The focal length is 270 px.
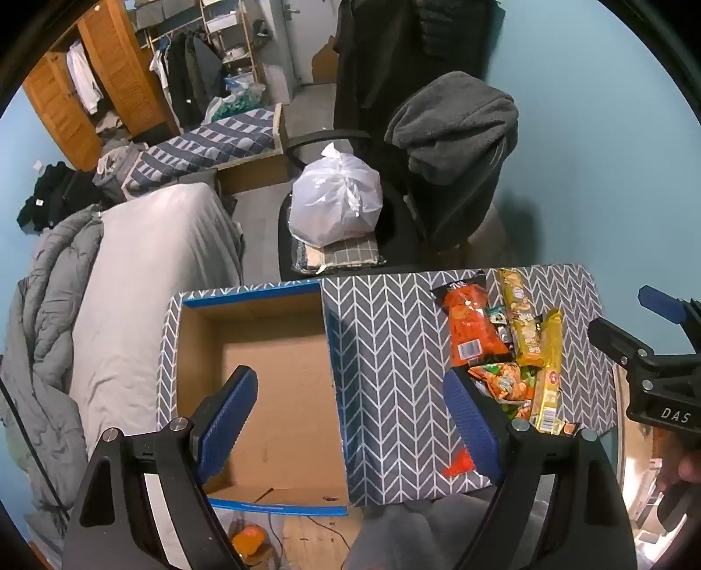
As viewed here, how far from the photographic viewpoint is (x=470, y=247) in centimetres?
113.2

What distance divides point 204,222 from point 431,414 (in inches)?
42.57

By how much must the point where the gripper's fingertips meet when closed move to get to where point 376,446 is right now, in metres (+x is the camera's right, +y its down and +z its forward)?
(0.042, 0.195, 0.235)

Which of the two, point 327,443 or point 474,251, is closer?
point 327,443

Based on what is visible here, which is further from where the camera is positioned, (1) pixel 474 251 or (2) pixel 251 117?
(2) pixel 251 117

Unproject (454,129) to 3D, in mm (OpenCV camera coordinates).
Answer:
(201, -317, 414)

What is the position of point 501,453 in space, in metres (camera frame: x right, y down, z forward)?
(0.047, 0.048, 0.062)

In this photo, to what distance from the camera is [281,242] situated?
31.80 inches

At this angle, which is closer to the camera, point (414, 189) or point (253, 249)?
point (414, 189)

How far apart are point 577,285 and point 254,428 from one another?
2.342 ft

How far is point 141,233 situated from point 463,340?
1.231 m

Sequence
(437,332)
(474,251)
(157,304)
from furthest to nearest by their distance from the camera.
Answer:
(474,251)
(157,304)
(437,332)

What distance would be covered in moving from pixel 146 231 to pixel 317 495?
114.8 centimetres

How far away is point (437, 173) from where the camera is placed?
50.4cm

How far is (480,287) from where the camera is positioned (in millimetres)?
386

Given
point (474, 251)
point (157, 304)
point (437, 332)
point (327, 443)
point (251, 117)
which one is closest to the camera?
point (327, 443)

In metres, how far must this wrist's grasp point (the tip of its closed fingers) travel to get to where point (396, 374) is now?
0.301

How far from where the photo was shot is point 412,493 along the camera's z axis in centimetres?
32.8

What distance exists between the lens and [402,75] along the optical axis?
0.679 metres

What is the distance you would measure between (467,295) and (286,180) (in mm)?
1481

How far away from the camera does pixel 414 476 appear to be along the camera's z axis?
340 mm

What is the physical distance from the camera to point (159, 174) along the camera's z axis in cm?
120.3

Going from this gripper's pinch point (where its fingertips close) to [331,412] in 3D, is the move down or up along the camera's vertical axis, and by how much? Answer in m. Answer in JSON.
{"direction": "down", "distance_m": 0.147}

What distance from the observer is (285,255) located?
76.6cm

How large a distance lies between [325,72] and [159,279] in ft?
8.536

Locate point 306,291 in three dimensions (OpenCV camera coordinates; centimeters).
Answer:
(-5.9, -0.6, 36.9)

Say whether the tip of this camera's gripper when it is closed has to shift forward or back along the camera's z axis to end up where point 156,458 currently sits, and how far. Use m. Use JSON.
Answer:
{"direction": "back", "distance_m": 0.077}
